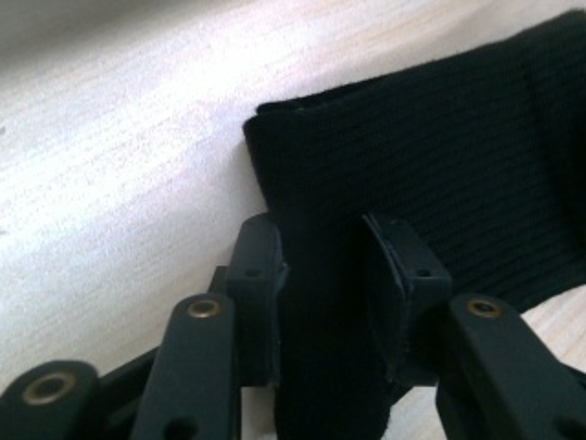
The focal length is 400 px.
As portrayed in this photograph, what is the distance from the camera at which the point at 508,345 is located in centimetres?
6.1

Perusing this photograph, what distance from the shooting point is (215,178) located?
0.358 ft

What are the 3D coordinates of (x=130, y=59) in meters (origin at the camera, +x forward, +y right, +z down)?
(0.104, -0.043, -0.043)

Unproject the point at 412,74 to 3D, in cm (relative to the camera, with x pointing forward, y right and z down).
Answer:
(10.0, 3.0, -3.7)

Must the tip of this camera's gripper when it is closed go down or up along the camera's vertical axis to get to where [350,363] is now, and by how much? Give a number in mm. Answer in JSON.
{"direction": "down", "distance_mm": 26}

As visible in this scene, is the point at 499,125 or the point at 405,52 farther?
the point at 405,52

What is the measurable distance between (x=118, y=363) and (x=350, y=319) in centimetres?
6.0

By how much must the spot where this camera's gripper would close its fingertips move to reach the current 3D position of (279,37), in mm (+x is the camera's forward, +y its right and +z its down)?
(3, -11, -61)

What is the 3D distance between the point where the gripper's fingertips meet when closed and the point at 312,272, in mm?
22

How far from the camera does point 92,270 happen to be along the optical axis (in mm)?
99

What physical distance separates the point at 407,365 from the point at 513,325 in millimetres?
21

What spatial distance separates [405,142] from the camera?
97 millimetres

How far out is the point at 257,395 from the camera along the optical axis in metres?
0.092

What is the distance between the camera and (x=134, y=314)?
10.1cm

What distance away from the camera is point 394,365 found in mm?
78

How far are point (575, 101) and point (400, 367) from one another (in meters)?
0.088

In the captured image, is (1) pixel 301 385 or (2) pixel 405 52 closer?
(1) pixel 301 385

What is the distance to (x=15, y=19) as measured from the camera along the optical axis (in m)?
0.097

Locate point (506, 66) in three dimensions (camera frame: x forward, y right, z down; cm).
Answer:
(10.8, 5.7, -4.1)

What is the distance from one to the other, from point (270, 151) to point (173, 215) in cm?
3.4

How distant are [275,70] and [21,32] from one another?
0.066 m

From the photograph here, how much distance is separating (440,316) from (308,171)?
41mm

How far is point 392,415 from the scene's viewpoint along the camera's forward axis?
116mm

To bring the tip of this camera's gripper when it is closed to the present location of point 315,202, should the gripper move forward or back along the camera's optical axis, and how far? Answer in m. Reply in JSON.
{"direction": "back", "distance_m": 0.022}
